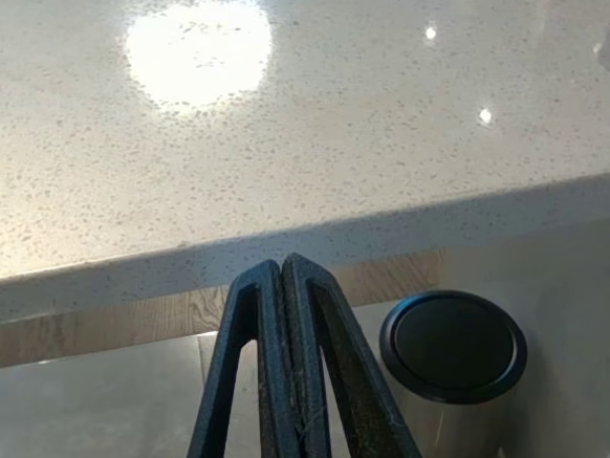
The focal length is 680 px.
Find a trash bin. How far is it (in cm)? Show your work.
Location: (451, 340)
Endpoints: (426, 292), (497, 452)
Apparent size = sqrt((497 - 426)**2 + (452 - 292)**2) = 175 px
Physical size ~ 26.8 cm
Depth = focal length * physical size / apparent size = 680 * 26.8 / 175 = 104.1 cm
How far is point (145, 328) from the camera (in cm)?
142.5
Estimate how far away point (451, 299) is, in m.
1.01
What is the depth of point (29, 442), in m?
1.28
